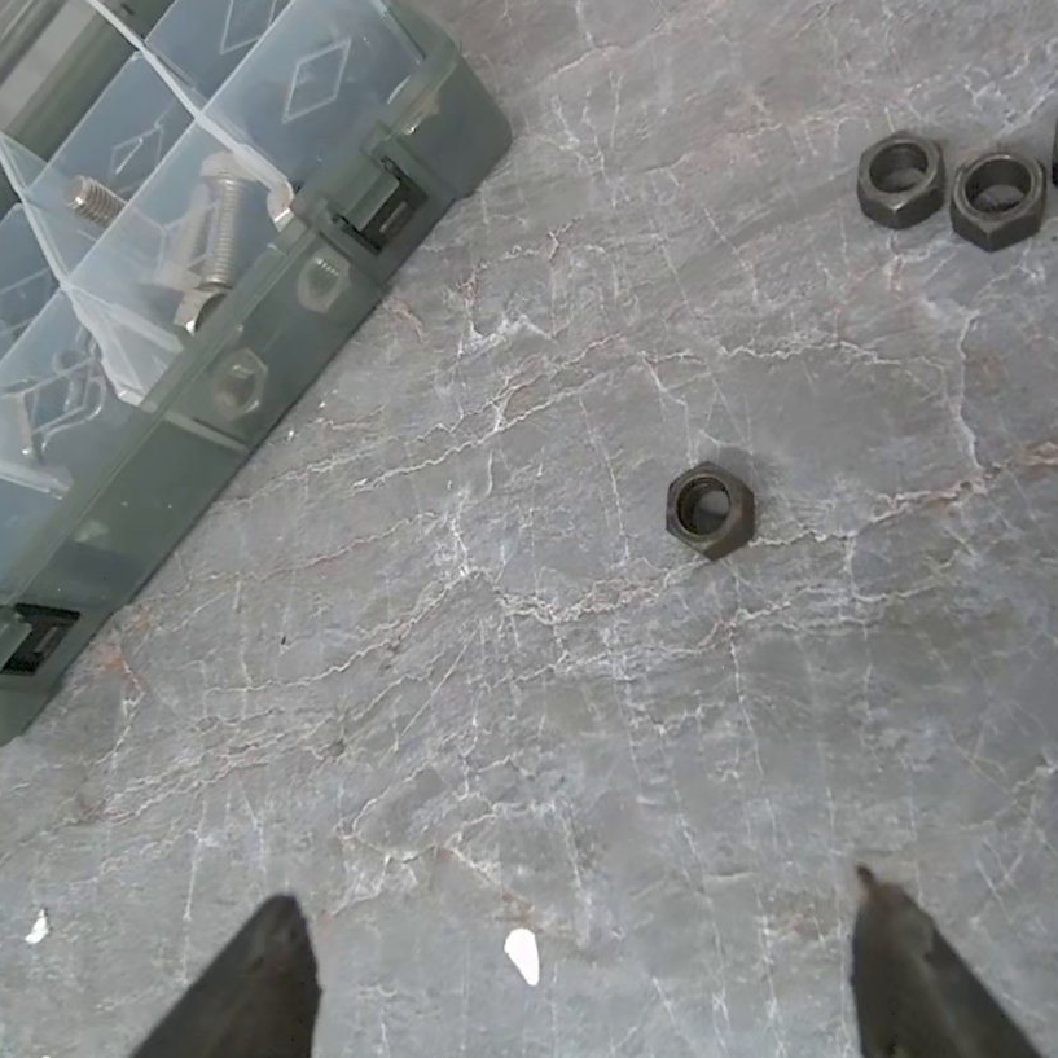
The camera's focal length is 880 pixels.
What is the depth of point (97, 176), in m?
0.351
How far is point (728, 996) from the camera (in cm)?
20.0
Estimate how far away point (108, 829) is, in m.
0.300
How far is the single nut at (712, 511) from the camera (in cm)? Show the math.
Real size: about 2.5 cm
Opposite edges: (673, 480), (750, 540)
Size in pixels = sqrt((750 - 673)^2 + (540 - 480)^2) = 98 px
Depth = focal length * real size / size in pixels = 880 * 2.5 / 98 = 22.4 cm
